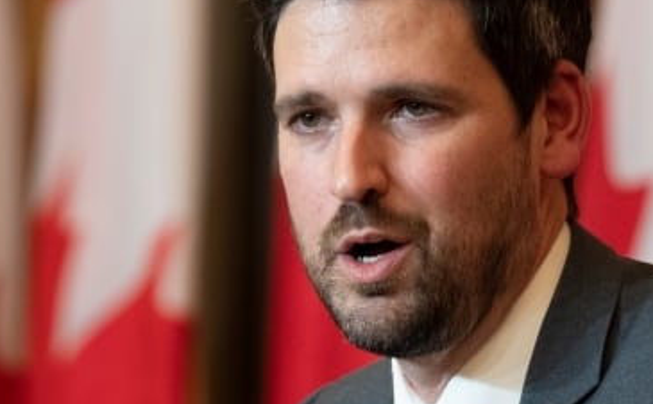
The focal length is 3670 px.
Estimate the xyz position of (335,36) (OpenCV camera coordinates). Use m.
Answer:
(0.01, -0.19, 4.18)

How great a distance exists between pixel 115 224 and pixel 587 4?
339 centimetres

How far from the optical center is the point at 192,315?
25.4ft

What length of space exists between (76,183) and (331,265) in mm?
3794

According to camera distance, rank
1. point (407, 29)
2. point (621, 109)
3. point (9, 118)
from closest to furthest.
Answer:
point (407, 29), point (621, 109), point (9, 118)

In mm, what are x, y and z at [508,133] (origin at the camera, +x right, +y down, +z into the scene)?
(210, -79, 4229)

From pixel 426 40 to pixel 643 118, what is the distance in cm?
273

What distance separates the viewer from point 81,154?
7.90 meters

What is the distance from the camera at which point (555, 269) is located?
14.4 ft

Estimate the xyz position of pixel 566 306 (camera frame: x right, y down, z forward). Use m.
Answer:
(0.28, 0.12, 4.28)

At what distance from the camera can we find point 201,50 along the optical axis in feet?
25.8

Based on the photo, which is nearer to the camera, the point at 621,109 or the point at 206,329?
the point at 621,109

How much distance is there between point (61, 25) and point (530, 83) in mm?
3828

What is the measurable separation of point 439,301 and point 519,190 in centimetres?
22

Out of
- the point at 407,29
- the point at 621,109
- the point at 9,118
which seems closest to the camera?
the point at 407,29

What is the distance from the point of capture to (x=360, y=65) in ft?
13.5

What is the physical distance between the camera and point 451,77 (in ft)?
13.6

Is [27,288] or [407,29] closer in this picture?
[407,29]

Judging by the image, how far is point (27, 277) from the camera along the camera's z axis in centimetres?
849

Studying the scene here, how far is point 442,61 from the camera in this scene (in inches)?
163

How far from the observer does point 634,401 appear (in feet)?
13.1

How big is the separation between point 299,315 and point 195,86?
23.2 inches
